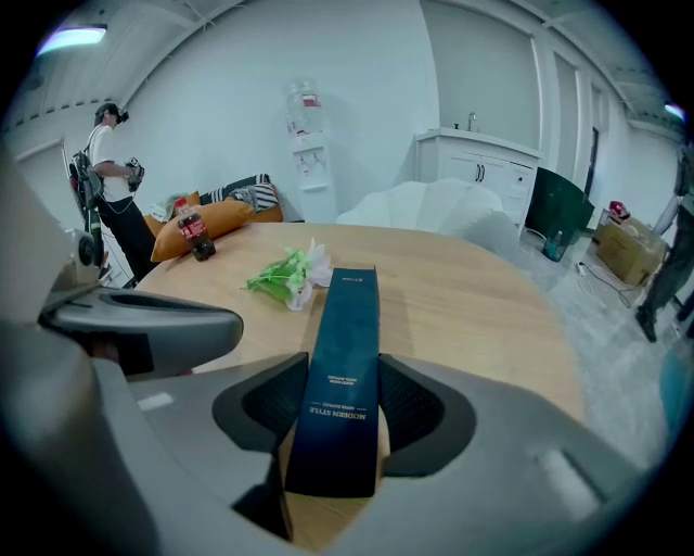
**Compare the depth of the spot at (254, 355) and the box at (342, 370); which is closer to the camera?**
The box at (342, 370).

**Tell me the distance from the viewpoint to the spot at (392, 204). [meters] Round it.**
0.90 m.

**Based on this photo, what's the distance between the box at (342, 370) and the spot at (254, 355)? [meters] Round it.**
0.10 m.

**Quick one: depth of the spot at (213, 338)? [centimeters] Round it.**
7 cm.

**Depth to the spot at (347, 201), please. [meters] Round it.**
1.51 m.

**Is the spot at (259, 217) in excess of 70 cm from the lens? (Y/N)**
Y.

